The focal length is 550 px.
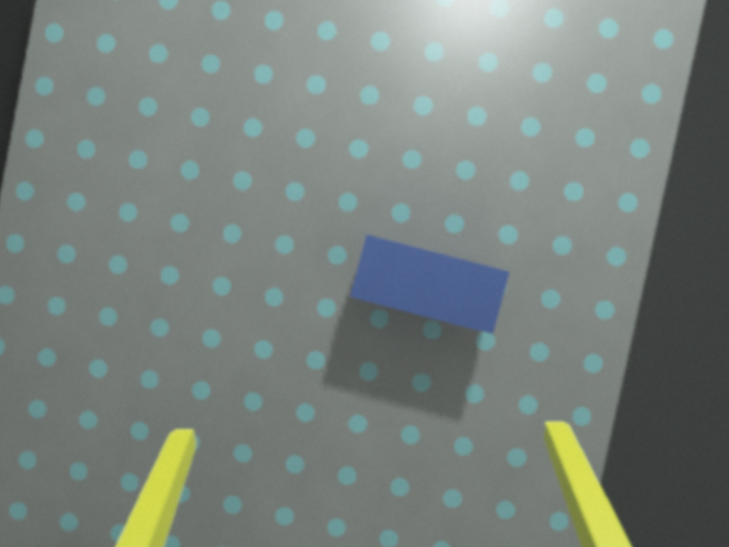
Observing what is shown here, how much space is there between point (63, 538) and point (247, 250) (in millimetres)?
270

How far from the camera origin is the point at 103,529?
1.453ft

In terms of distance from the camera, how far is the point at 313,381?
430 millimetres

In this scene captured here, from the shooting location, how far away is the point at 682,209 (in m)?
1.265

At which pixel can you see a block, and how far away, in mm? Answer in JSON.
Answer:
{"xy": [430, 284], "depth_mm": 358}

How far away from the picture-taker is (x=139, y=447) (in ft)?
1.437

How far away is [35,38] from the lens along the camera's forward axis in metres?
0.423

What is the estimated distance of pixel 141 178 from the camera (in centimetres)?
42.6

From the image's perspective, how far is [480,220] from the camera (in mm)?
417

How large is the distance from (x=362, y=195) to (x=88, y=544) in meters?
0.348

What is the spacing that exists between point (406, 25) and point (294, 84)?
95 millimetres

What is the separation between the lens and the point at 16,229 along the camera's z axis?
0.432 m

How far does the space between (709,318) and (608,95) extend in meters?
1.092

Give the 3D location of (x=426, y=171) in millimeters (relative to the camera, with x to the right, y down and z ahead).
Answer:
(48, -78, 417)

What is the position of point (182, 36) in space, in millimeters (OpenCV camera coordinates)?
(-139, -181, 418)
